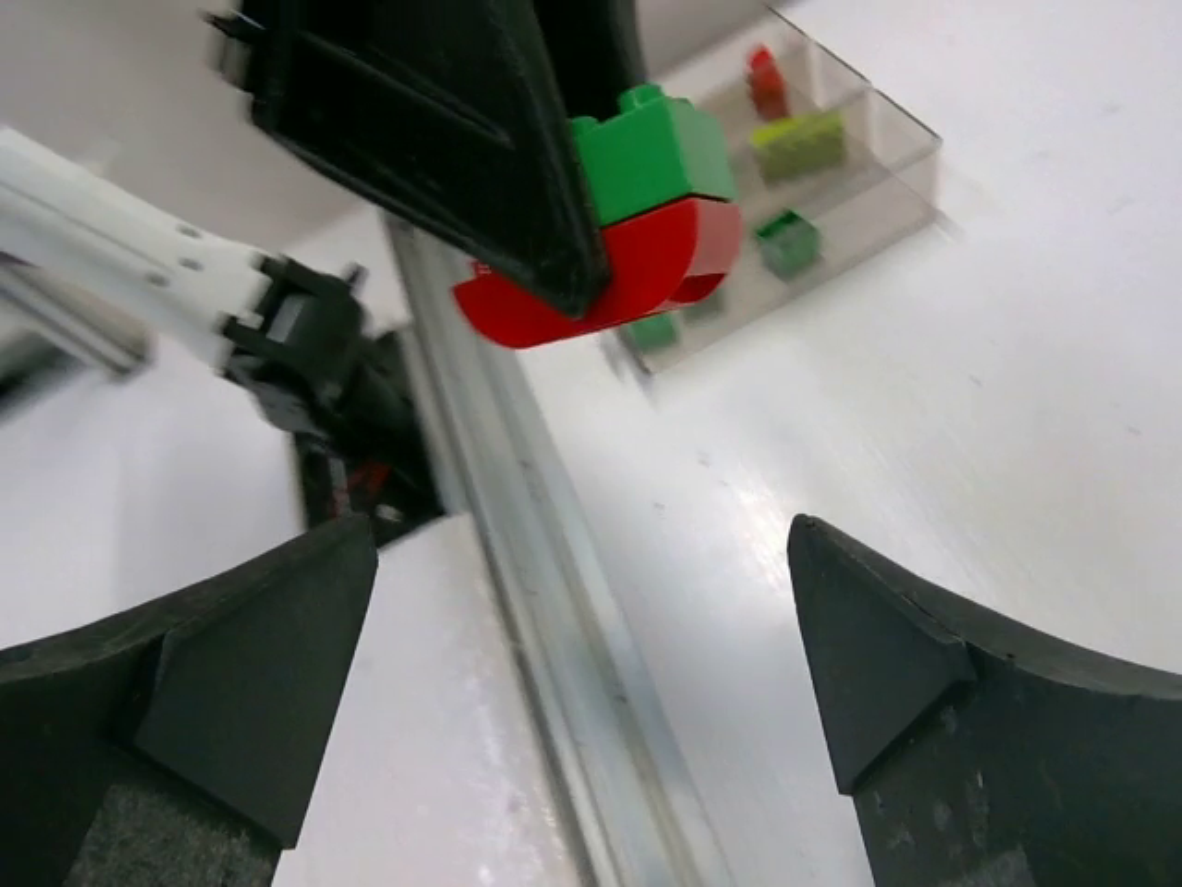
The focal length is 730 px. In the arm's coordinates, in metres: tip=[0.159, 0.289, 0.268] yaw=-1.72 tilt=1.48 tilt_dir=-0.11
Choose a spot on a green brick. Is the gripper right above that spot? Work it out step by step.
Green brick: at (654, 156)
Spot straight below the gripper: (777, 763)
Error right in the image ≈ 0.030 m (as if seen from straight overhead; perspective puts the point's pixel left of the landing spot)
Error up in the image ≈ 0.057 m
Image right, in the arm's axes = (cos(yaw), sin(yaw)) = (cos(-1.72), sin(-1.72)) = (-0.149, -0.989)
Image up, in the arm's axes = (-sin(yaw), cos(yaw)) = (0.989, -0.149)
Move = error right × image right + error up × image up = 0.030 × (-0.149, -0.989) + 0.057 × (0.989, -0.149) = (0.052, -0.038) m
Goal = tip + move = (0.159, 0.289) + (0.052, -0.038) = (0.211, 0.251) m
Distance to move = √(0.052² + (-0.038)²) = 0.064 m
Lined up (within 0.02 m)? 0.064 ≥ 0.02, so no
